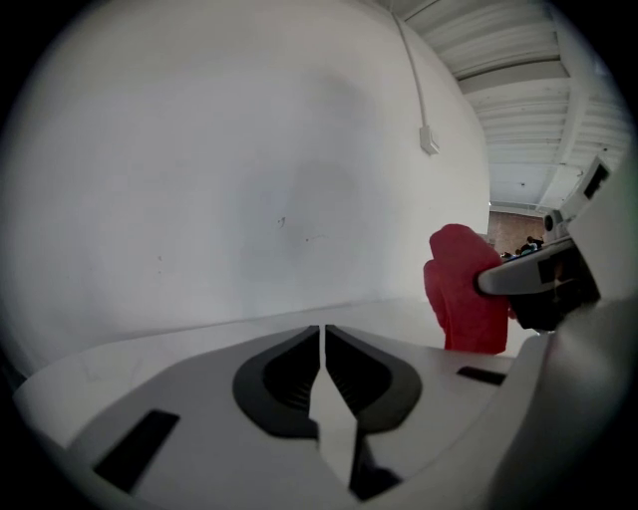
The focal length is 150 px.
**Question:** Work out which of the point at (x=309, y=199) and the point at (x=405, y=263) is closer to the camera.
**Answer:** the point at (x=309, y=199)

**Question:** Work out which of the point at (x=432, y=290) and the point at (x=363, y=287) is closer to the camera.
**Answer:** the point at (x=432, y=290)

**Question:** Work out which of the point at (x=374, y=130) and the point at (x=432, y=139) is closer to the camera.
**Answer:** the point at (x=374, y=130)

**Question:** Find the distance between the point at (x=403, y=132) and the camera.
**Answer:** Around 367 mm.

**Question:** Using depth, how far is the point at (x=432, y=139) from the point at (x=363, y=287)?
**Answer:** roughly 565 mm

